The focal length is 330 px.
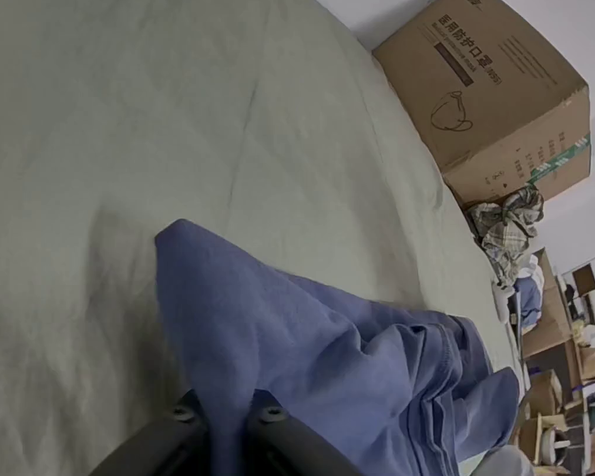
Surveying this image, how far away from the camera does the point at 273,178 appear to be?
11.51 inches

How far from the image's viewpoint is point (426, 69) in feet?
3.166

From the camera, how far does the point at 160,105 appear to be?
251mm

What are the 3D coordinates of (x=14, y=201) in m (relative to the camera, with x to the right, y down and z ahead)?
(-0.149, -0.021, 0.133)

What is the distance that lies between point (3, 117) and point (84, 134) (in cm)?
6.1

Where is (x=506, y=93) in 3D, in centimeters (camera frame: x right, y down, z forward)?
(57.4, -37.8, 74.2)

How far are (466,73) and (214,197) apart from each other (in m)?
0.956

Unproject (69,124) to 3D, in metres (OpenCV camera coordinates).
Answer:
(-0.152, -0.081, 0.182)

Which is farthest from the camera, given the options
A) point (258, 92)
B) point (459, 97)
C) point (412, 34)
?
point (412, 34)

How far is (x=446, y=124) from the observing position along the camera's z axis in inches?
35.23

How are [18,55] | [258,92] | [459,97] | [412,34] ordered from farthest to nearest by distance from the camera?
[412,34] > [459,97] > [258,92] > [18,55]

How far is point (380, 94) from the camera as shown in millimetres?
824

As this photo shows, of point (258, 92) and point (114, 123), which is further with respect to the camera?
point (258, 92)

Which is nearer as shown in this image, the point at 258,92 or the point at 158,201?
the point at 158,201

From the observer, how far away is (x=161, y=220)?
19.0 centimetres

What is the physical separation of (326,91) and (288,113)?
18.7 cm

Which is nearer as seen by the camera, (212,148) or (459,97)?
(212,148)

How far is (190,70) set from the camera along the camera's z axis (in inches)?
12.38

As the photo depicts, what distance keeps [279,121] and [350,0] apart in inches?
34.57

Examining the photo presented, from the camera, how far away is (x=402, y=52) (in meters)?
1.058

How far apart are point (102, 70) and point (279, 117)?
19.6cm

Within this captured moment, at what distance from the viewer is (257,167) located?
284mm

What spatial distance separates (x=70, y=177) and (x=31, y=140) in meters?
0.041
